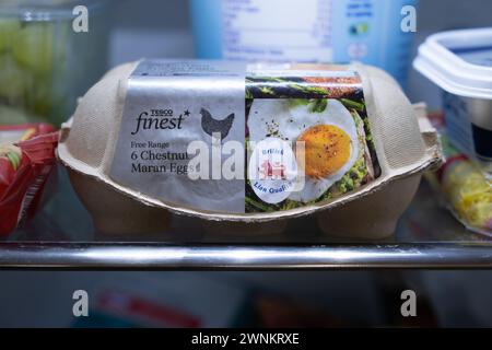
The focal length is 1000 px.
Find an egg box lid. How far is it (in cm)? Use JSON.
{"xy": [245, 136], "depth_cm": 40.7}
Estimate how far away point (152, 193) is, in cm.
40.9
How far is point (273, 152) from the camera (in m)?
0.408
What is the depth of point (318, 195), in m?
0.408
